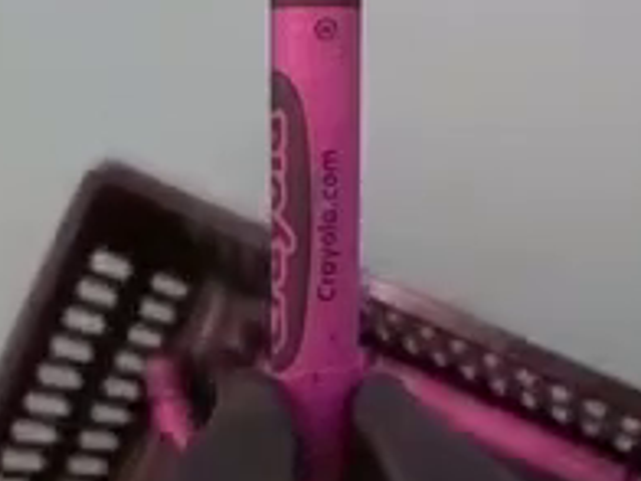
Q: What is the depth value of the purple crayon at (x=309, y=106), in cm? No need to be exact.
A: Approximately 10 cm
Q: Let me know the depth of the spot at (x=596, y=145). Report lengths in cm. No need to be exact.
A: Approximately 23 cm
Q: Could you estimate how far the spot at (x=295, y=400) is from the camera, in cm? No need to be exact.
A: Approximately 10 cm
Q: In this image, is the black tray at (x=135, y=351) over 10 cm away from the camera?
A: Yes
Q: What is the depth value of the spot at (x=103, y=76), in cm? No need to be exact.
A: Approximately 26 cm
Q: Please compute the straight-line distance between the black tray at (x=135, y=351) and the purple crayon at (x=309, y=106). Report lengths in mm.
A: Approximately 158 mm
